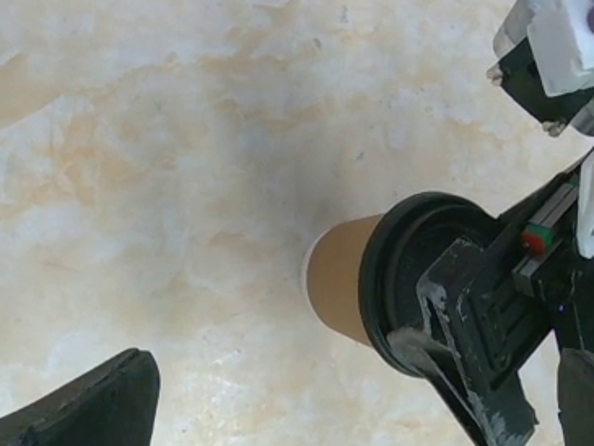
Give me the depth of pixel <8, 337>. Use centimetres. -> Approximately 32.9 centimetres.
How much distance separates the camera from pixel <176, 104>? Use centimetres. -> Estimated at 36.9 centimetres.
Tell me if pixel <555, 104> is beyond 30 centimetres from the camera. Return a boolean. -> False
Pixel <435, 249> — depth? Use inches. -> 12.7 inches, roughly.
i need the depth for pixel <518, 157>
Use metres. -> Roughly 0.485 metres.
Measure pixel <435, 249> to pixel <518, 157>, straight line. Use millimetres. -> approx 195 millimetres
